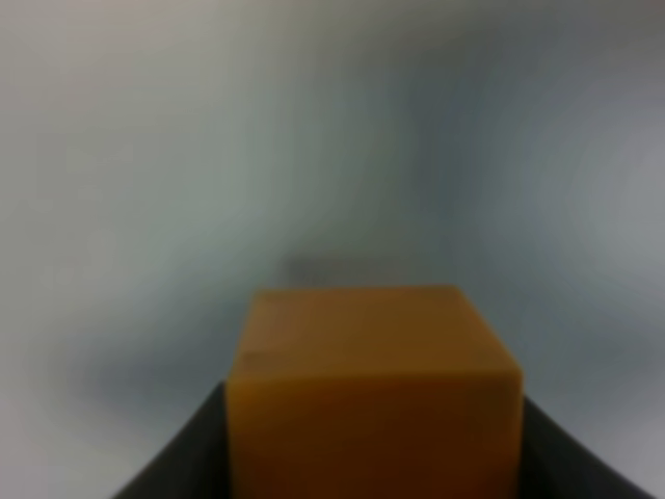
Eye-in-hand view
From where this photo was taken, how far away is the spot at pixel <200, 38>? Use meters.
0.138 m.
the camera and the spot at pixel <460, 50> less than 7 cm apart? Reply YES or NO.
NO.
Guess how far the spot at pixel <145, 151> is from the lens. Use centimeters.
14.6 cm.
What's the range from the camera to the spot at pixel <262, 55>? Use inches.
5.5 in.
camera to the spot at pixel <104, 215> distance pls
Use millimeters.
152 mm.
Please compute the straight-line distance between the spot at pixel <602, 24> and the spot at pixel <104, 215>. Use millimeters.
123 mm.
